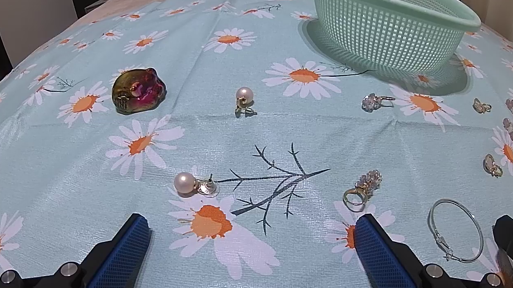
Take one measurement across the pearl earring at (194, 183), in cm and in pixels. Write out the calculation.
True span ≈ 2.4 cm
Opposite edges: (173, 182), (217, 185)
Span in the image = √((217 - 173)² + (185 - 182)²) = 44 px
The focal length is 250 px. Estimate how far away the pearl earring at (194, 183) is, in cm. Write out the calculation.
Depth = focal length · true span / span in the image = 250 · 2.4 / 44 = 13.6 cm
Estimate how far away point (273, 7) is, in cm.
32.1
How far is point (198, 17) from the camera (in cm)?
32.8
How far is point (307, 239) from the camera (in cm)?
10.7
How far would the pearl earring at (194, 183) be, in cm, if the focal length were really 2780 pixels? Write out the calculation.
Depth = focal length · true span / span in the image = 2780 · 2.4 / 44 = 151.6 cm
